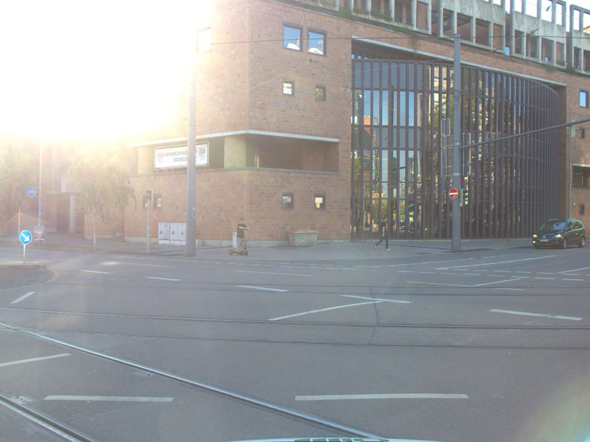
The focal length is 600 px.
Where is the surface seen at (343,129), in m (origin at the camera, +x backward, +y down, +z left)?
(-38.74, -5.71, -3.14)

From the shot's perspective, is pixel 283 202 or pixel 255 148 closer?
pixel 283 202

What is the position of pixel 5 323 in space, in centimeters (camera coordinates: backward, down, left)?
(-882, 143, 423)

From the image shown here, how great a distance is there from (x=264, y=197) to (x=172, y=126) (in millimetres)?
8680

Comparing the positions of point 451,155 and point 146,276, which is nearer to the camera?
point 146,276

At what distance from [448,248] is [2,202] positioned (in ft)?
124

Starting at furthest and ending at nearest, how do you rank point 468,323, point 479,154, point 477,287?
1. point 479,154
2. point 477,287
3. point 468,323

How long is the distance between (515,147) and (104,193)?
2898cm

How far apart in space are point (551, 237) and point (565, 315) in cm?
2725

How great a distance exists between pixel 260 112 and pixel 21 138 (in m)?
28.4

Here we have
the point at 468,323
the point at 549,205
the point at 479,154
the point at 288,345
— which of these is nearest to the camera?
the point at 288,345

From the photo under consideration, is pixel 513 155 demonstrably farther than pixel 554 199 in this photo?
No

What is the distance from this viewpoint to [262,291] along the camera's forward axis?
12549 mm

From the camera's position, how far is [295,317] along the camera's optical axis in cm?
934

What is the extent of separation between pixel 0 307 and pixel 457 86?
28.3 metres

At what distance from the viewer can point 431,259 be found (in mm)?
24670

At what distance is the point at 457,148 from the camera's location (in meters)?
33.3

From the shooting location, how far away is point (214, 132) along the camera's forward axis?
3670 cm

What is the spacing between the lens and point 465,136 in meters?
33.4

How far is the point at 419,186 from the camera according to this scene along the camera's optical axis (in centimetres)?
4439

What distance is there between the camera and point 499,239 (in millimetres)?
41277

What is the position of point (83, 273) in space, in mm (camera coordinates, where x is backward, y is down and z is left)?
(-17219, 1425, 6040)

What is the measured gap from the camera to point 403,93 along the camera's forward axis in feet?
141
